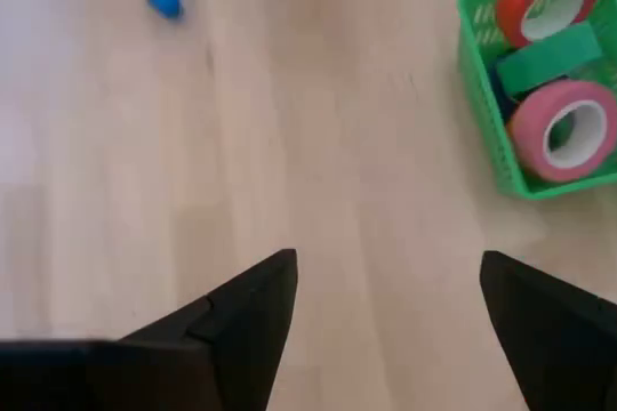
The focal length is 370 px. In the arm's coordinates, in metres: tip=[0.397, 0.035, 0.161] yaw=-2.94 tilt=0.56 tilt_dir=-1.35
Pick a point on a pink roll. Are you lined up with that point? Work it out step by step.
Pink roll: pixel (561, 164)
Going straight down, the gripper lands at: (375, 276)
Gap right in the picture ≈ 0.121 m
Gap up in the picture ≈ 0.072 m
Picture right, in the arm's axes = (cos(yaw), sin(yaw)) = (cos(-2.94), sin(-2.94)) = (-0.980, -0.200)
Picture up, in the arm's axes = (-sin(yaw), cos(yaw)) = (0.200, -0.980)
Move = gap right · picture right + gap up · picture up = 0.121 · (-0.980, -0.200) + 0.072 · (0.200, -0.980) = (-0.104, -0.095) m
New position = tip + move = (0.397, 0.035) + (-0.104, -0.095) = (0.293, -0.060) m
Length of the move = √((-0.104)² + (-0.095)²) = 0.141 m
Lined up (within 0.02 m)? 0.141 ≥ 0.02, so no
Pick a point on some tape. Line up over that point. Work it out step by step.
Tape: pixel (563, 51)
Going straight down, the gripper lands at: (375, 276)
Gap right in the picture ≈ 0.114 m
Gap up in the picture ≈ 0.136 m
Picture right, in the arm's axes = (cos(yaw), sin(yaw)) = (cos(-2.94), sin(-2.94)) = (-0.980, -0.200)
Picture up, in the arm's axes = (-sin(yaw), cos(yaw)) = (0.200, -0.980)
Move = gap right · picture right + gap up · picture up = 0.114 · (-0.980, -0.200) + 0.136 · (0.200, -0.980) = (-0.085, -0.156) m
New position = tip + move = (0.397, 0.035) + (-0.085, -0.156) = (0.312, -0.121) m
Length of the move = √((-0.085)² + (-0.156)²) = 0.178 m
Lined up before moving (within 0.02 m)? 0.178 ≥ 0.02, so no
